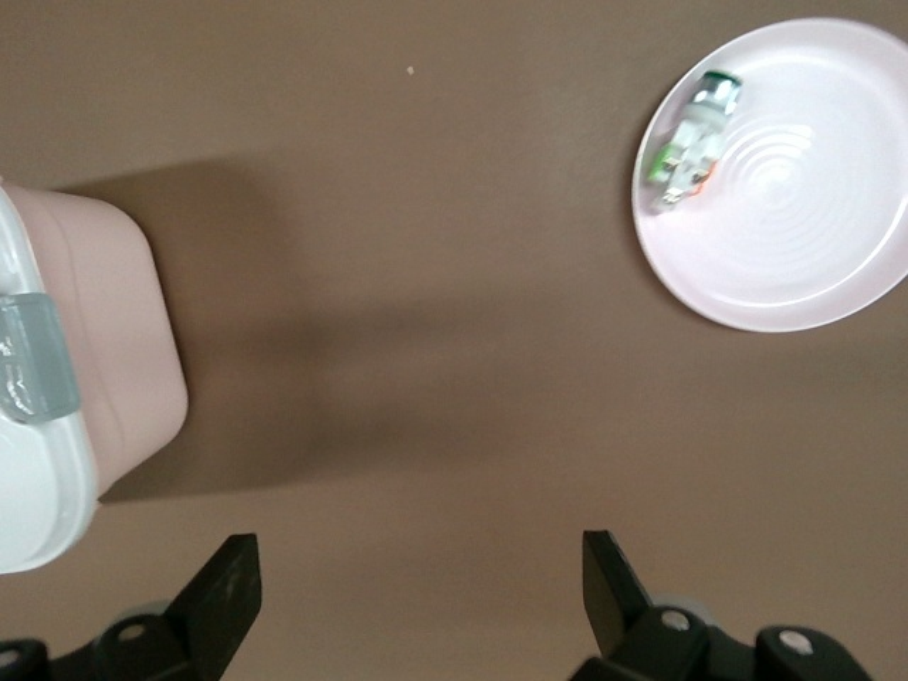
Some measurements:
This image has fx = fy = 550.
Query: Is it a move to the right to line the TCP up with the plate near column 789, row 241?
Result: yes
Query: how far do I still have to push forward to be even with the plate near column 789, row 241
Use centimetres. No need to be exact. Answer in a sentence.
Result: Counting only the direction the gripper points, the plate near column 789, row 241 is ahead of the jaw tips by 20 centimetres.
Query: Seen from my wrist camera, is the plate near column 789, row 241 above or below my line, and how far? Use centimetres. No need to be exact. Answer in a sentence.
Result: For the arm to point straight at the plate near column 789, row 241, its up/down shift in the gripper's own frame is 10 centimetres up.
